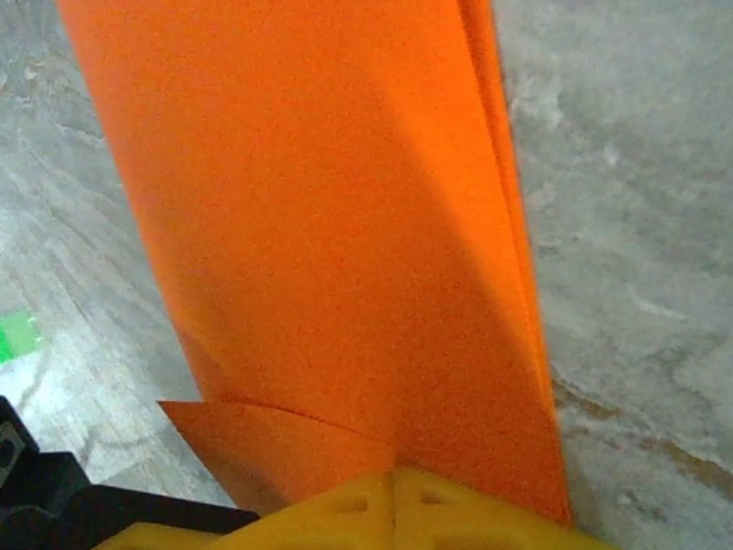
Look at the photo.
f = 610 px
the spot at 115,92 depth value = 13cm
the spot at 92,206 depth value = 17cm
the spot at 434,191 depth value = 7cm
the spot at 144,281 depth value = 16cm
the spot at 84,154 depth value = 16cm
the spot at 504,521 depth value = 7cm
